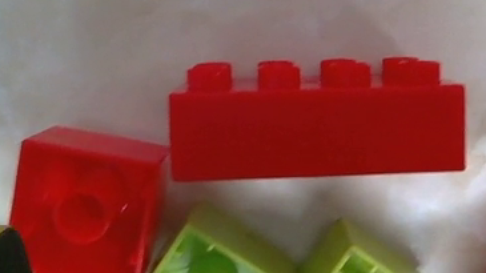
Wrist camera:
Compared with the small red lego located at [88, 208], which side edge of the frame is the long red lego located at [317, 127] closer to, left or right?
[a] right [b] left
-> a
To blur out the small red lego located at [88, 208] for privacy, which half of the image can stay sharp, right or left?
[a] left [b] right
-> b
